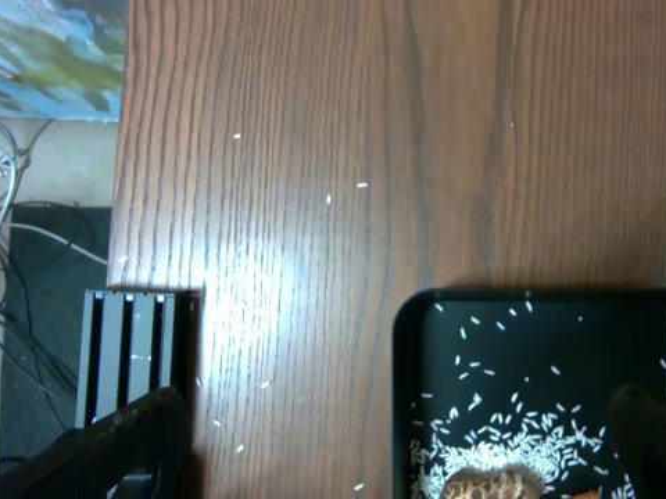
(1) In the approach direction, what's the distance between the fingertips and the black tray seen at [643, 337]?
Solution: 16 cm.
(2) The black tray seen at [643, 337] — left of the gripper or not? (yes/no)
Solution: No.
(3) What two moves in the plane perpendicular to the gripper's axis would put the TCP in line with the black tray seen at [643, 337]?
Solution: 16 cm to the right, 10 cm down.
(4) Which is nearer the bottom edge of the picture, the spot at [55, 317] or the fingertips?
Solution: The fingertips.
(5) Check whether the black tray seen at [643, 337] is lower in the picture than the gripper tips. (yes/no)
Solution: No.
